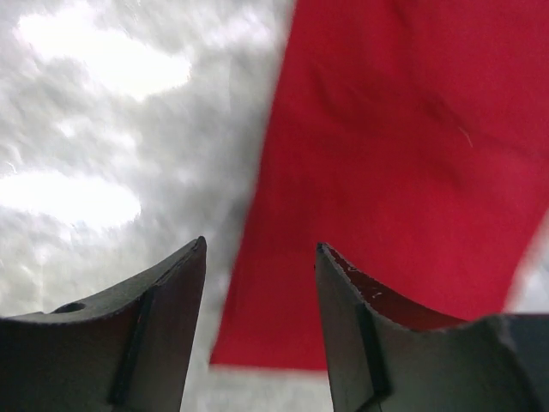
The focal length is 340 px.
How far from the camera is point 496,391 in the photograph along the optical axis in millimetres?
35

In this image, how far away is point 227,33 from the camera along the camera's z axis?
0.622ft

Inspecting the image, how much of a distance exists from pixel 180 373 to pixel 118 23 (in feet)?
0.565

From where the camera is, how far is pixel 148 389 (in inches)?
3.32

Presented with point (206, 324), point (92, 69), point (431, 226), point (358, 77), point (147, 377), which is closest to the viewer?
point (147, 377)

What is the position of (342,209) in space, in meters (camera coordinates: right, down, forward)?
(0.049, 0.001, 0.236)

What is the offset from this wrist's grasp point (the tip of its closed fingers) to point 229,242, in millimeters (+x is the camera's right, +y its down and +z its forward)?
(-23, 5, 76)

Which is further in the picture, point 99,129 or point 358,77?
point 358,77

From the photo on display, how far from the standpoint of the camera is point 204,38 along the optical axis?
0.187 meters

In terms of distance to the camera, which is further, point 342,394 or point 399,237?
point 399,237

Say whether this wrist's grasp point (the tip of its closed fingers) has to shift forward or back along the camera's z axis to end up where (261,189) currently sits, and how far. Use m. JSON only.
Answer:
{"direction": "forward", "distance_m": 0.070}

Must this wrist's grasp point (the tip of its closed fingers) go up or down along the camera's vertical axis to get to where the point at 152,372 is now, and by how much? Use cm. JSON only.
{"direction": "down", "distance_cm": 2.5}

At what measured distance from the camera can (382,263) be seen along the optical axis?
255 mm

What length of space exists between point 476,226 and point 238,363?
0.220 m

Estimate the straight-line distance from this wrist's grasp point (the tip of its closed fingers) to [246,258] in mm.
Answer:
84

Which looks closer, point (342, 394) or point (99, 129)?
point (342, 394)

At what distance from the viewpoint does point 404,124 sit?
22.9 centimetres

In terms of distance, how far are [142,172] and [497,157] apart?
0.844 feet

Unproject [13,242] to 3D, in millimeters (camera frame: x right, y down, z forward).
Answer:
(-149, 20, 191)

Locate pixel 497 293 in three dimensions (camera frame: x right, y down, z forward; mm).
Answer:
(200, 76, 296)

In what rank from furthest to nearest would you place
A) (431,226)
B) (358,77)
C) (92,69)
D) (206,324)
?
(431,226)
(206,324)
(358,77)
(92,69)

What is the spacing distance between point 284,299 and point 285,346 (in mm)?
40

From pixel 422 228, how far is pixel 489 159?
0.074 m

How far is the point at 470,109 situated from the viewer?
236 mm

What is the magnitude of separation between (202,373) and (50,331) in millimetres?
229

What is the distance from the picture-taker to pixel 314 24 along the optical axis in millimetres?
198

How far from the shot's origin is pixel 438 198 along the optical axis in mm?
254
